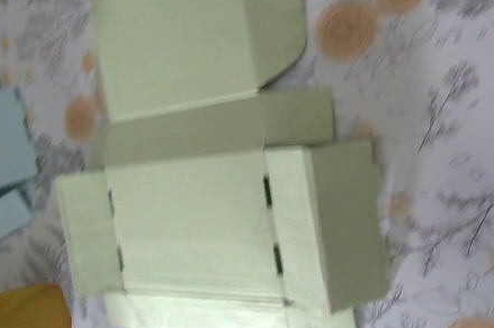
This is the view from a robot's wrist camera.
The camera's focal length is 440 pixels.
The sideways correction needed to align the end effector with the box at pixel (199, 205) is 57 mm to the left.
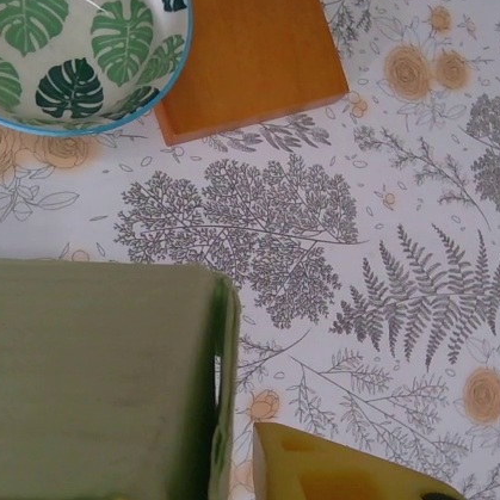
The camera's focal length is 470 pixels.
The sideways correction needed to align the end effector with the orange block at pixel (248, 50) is 17 mm to the right.
